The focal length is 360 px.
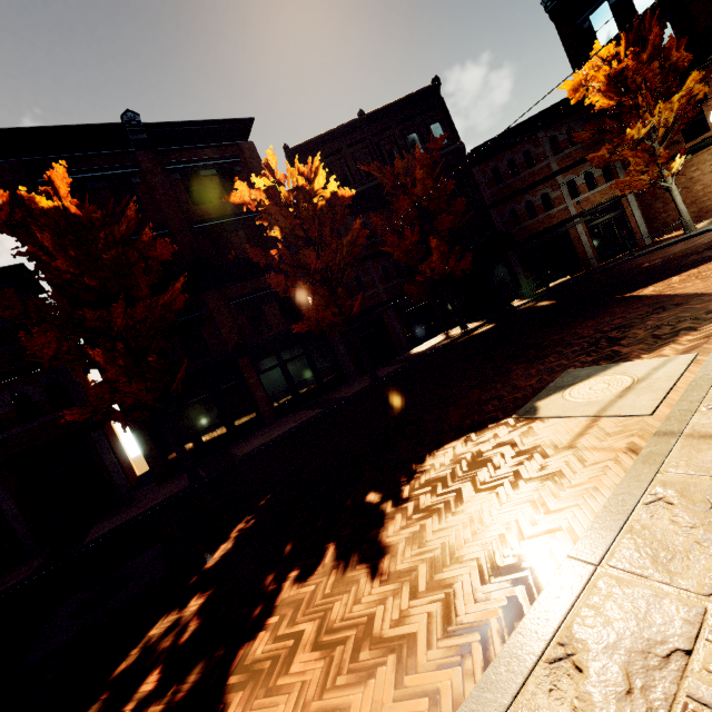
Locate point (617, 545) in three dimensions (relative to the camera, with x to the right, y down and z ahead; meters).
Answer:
(2.03, 1.47, 2.76)

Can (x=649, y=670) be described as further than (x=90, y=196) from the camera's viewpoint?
No

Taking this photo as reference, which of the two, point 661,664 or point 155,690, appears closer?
point 661,664

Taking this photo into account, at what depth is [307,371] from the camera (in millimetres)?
18734

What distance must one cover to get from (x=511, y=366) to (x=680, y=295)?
442cm

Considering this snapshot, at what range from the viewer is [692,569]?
235cm

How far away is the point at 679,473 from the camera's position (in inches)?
125

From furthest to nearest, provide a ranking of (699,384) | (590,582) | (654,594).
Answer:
(699,384) > (590,582) > (654,594)

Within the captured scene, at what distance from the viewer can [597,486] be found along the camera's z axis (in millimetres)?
3684

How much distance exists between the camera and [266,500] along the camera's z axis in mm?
7707

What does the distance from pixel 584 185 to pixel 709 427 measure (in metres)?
23.2

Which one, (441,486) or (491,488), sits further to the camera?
(441,486)

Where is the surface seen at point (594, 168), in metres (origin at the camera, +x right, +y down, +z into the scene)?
(14.15, -11.12, 21.11)

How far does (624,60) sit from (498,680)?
2397 centimetres

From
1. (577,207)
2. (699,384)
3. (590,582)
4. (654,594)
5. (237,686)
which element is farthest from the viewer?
(577,207)

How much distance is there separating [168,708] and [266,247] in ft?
59.9

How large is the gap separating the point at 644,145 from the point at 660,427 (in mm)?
22989

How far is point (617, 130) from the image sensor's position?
61.0 feet

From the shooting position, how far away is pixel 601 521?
3037mm

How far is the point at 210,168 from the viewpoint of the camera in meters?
18.0

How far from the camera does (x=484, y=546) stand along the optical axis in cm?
357

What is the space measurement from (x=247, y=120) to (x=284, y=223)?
871 cm

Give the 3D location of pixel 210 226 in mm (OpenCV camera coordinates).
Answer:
(-7169, -6400, 17578)
